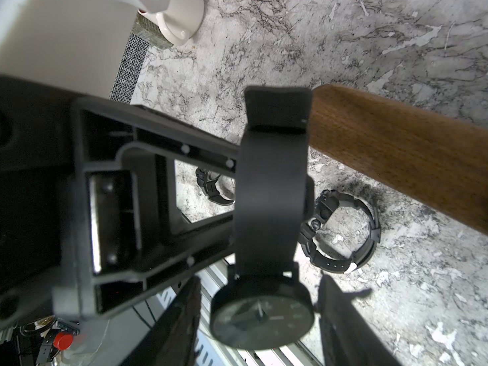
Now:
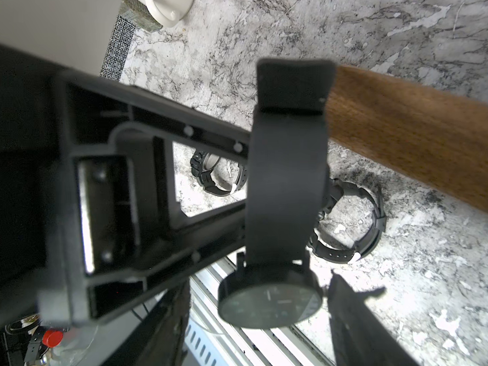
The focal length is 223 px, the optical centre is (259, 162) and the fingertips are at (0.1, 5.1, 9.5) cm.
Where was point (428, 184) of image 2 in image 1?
[414, 197]
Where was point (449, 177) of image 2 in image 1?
[433, 191]
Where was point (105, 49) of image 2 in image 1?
[118, 66]
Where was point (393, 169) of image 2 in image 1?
[382, 182]
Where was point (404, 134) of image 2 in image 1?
[390, 150]
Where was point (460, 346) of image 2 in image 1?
[456, 359]
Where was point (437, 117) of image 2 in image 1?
[420, 134]
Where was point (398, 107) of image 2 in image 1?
[384, 124]
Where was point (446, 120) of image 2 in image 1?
[428, 138]
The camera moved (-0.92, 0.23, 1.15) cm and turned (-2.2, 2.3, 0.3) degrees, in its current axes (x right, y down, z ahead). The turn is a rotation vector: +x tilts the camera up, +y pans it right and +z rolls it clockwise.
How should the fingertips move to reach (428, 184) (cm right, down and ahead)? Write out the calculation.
Same point in image 1: (414, 197)
Lens distortion: small
With the camera's turn undone = (414, 197) rotated by (2.2, -2.3, -0.3) degrees = (400, 187)
Disparity in x = 400 − 428 = -28 px
Pixels from centre = 400 − 259 = 141 px
Depth = (focal length × move right − pixels from centre × move ahead) / disparity = (223 × (-0.92) − 141 × 1.15) / (-28) = (-205.16 − 162.15) / (-28) = -367.31 / (-28) = 13.1 cm
Right of the camera = (x − centre x) × depth / focal length = (428 − 259) × 13.1 / 223 = 9.9 cm
Down from the camera = (y − centre y) × depth / focal length = (184 − 162) × 13.1 / 223 = 1.3 cm
From the fingertips = (right, down, depth) − fingertips = (9.9, 1.3, 13.1) − (0.1, 5.1, 9.5) = (9.8, -3.8, 3.6) cm
Between the fingers? no
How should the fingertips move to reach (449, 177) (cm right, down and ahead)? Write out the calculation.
Same point in image 1: (433, 191)
Lens distortion: small
With the camera's turn undone = (433, 191) rotated by (2.2, -2.3, -0.3) degrees = (418, 181)
Disparity in x = 418 − 449 = -31 px
Pixels from centre = 418 − 259 = 159 px
Depth = (focal length × move right − pixels from centre × move ahead) / disparity = (223 × (-0.92) − 159 × 1.15) / (-31) = (-205.16 − 182.85) / (-31) = -388.01 / (-31) = 12.5 cm
Right of the camera = (x − centre x) × depth / focal length = (449 − 259) × 12.5 / 223 = 10.7 cm
Down from the camera = (y − centre y) × depth / focal length = (177 − 162) × 12.5 / 223 = 0.8 cm
From the fingertips = (right, down, depth) − fingertips = (10.7, 0.8, 12.5) − (0.1, 5.1, 9.5) = (10.6, -4.3, 3.0) cm
Between the fingers? no
